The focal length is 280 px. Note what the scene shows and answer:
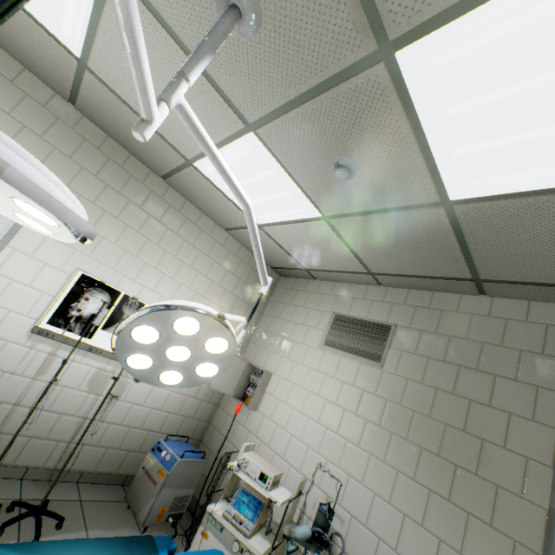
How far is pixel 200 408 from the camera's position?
12.6ft

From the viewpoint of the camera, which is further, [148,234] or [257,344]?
[257,344]

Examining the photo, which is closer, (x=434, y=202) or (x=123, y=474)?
(x=434, y=202)

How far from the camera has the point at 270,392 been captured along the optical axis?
358cm

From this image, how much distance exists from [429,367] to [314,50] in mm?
2586

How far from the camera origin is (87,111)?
2678 mm

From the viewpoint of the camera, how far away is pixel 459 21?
103cm

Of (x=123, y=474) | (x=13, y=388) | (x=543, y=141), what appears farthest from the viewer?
(x=123, y=474)

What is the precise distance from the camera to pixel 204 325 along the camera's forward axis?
4.57 ft

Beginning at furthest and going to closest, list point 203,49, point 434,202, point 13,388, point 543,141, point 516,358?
point 13,388, point 516,358, point 434,202, point 543,141, point 203,49

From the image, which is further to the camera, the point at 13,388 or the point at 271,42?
the point at 13,388

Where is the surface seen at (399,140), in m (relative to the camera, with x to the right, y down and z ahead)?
(0.68, -0.76, 1.55)

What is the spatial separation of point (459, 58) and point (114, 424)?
13.7 feet

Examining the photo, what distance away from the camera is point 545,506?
68.8 inches

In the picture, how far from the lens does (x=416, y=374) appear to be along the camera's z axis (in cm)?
260

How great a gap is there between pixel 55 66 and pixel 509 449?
4.56m

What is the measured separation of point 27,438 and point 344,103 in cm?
388

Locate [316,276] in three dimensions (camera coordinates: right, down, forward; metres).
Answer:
(0.55, -0.02, 3.96)

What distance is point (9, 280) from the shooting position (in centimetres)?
250

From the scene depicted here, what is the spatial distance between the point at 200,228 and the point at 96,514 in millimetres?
3166

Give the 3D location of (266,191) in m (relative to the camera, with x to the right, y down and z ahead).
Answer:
(-0.10, -0.80, 2.57)

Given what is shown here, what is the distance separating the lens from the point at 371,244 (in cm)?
262

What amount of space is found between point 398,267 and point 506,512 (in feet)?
6.31
